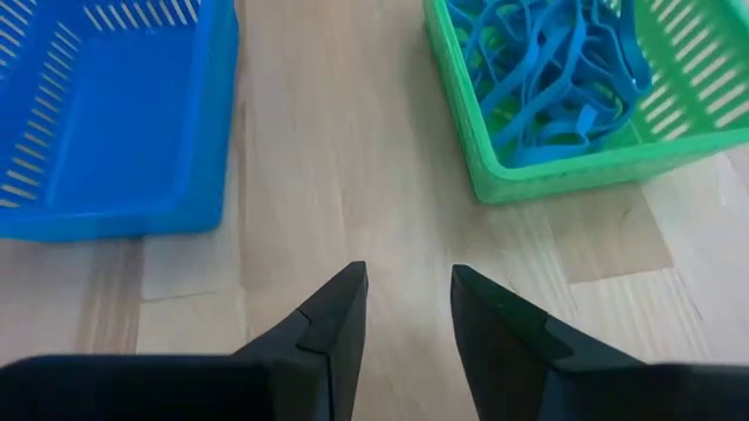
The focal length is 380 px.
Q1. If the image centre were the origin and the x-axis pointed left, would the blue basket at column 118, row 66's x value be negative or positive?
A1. positive

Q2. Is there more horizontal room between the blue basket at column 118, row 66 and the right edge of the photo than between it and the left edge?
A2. yes

